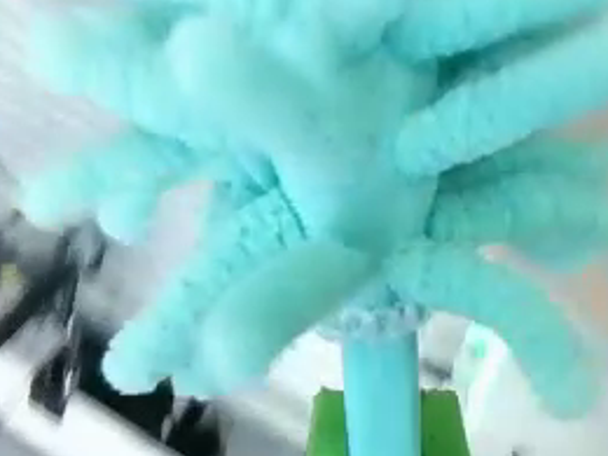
How far off is pixel (x=555, y=33) from whoever took this picture? In centimetres, please. Format: JSON
Answer: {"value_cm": 9.3}
How far into the scene is pixel (x=319, y=256), counting from the camera? In centimetres, please. Format: JSON
Answer: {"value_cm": 9.7}
How much further from the camera does pixel (x=19, y=277) appear to be than pixel (x=422, y=129)? In centimetres, please. Format: JSON
Answer: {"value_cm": 82.3}
Please verify whether the lens is less than 5.4 cm from pixel (x=564, y=26). Format: JSON
Answer: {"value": false}
